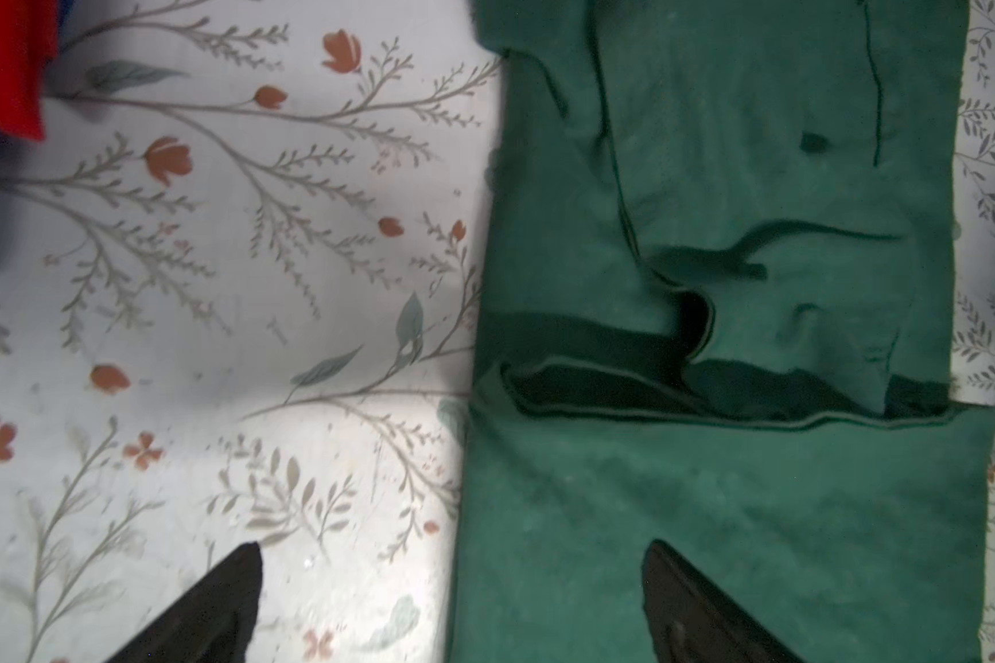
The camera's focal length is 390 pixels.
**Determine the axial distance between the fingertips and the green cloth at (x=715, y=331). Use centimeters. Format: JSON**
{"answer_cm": 7.5}

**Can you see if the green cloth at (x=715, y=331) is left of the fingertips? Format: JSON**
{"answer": false}

